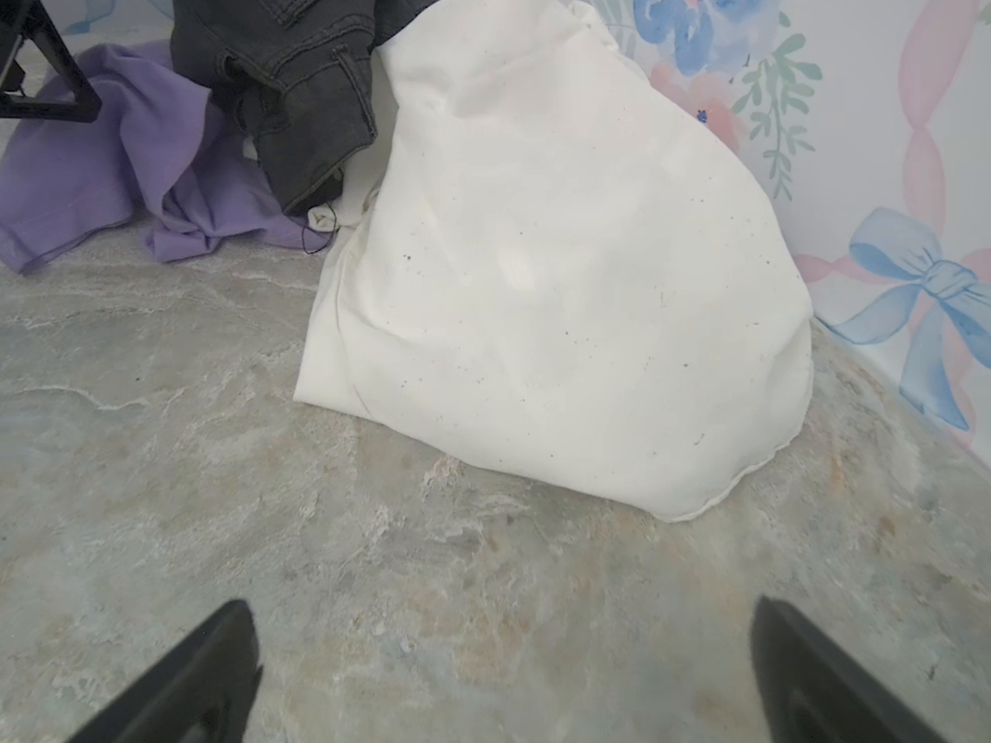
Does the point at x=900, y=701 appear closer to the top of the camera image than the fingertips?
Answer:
No.
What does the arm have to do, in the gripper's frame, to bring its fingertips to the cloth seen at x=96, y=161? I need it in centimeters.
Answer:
27.5 cm to the left, 2.3 cm up and 30.6 cm forward from the fingertips.
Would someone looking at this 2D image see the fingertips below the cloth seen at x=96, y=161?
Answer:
Yes.
